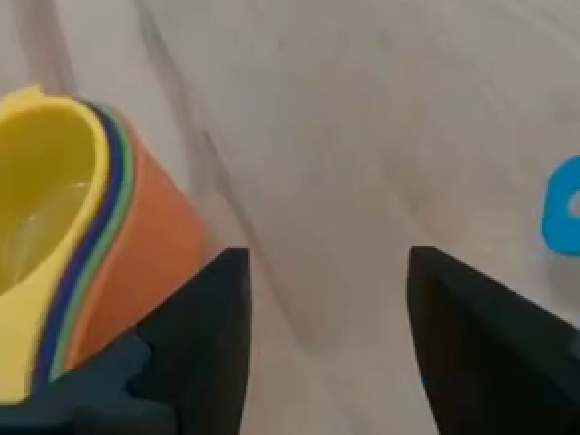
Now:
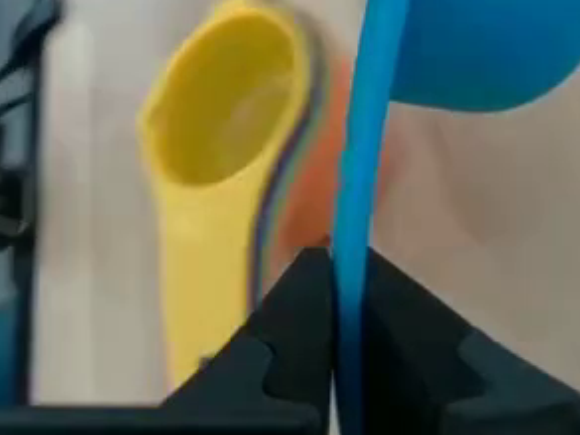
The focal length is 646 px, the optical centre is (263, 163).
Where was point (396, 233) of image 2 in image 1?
hidden
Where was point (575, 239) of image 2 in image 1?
hidden
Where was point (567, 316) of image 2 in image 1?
[417, 430]
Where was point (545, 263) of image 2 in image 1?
[385, 370]
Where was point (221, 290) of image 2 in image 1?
out of view
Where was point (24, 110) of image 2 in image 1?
out of view
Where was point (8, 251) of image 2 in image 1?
out of view
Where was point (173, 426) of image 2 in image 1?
on the gripper
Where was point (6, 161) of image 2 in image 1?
out of view
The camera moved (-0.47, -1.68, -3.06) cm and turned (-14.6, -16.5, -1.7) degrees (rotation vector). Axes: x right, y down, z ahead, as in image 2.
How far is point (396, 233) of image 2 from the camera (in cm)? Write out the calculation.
Match in image 1: hidden, so can't triangulate
Depth by eye ~ 23.2 cm
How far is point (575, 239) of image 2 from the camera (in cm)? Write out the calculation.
Match in image 1: hidden, so can't triangulate
Depth by eye ~ 19.5 cm
